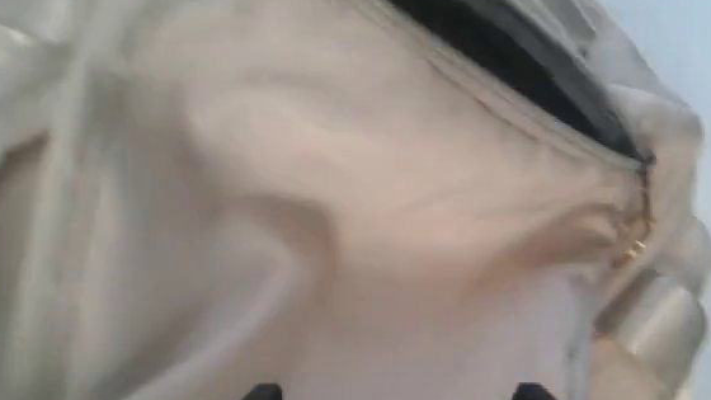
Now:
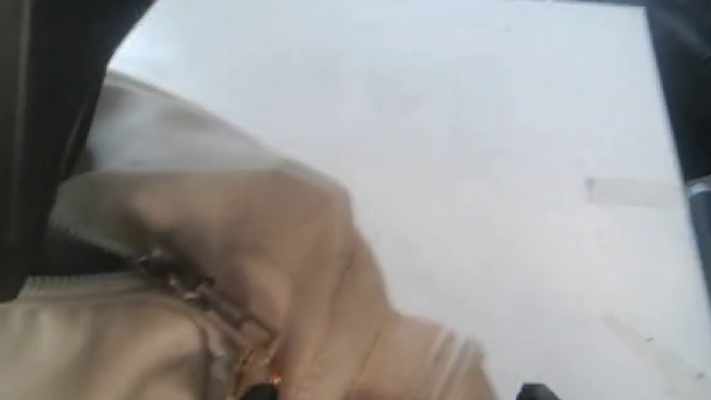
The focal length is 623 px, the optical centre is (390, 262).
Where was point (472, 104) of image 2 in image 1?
[646, 36]
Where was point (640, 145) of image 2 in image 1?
out of view
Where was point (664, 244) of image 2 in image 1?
out of view
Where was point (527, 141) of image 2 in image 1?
[679, 84]
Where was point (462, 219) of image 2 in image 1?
hidden
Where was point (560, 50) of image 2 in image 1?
out of view
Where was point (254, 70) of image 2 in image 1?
out of view
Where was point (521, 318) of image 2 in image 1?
hidden
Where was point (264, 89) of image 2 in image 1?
out of view
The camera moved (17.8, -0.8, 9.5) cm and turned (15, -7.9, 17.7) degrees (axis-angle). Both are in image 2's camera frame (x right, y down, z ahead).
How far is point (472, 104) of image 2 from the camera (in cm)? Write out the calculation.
In image 1: (646, 36)
Lens distortion: small
Corrected for the turn = (646, 36) rotated by (-15, 7.9, -17.7) degrees = (671, 121)
Disparity in x = 671 - 472 = 199 px
Pixels from centre = 671 - 390 = 281 px
Depth = (focal length · move right - pixels from centre · move ahead) / disparity = (623 · 17.8 - 281 · 9.5) / 199 = (11089.4 - 2669.5) / 199 = 8419.9 / 199 = 42.3 cm
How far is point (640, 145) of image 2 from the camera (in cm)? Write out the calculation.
In image 1: out of view, so can't triangulate
Depth ≈ 40.7 cm
